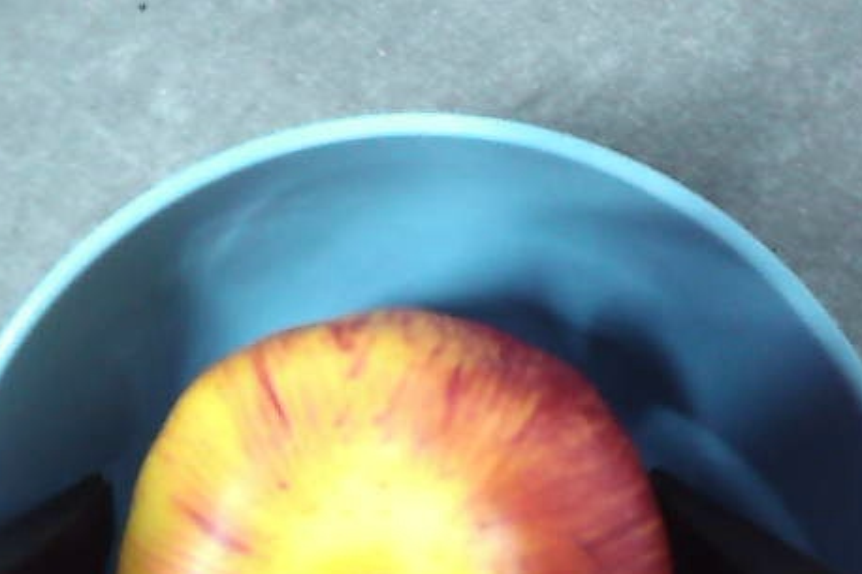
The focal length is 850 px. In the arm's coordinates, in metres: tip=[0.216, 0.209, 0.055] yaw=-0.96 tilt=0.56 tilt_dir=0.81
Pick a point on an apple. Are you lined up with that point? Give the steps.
Apple: pixel (388, 544)
Where the gripper would land: (383, 500)
Offset right in the picture ≈ 0.003 m
Offset up in the picture ≈ -0.003 m
Picture right, in the arm's axes = (cos(yaw), sin(yaw)) = (cos(-0.96), sin(-0.96)) = (0.574, -0.819)
Picture up, in the arm's axes = (-sin(yaw), cos(yaw)) = (0.819, 0.574)
Move = offset right · picture right + offset up · picture up = 0.003 · (0.574, -0.819) + (-0.003) · (0.819, 0.574) = (-0.001, -0.004) m
New position = tip + move = (0.216, 0.209) + (-0.001, -0.004) = (0.215, 0.205) m
Distance to move = √((-0.001)² + (-0.004)²) = 0.004 m
Lined up (within 0.02 m)? 0.004 < 0.02, so yes
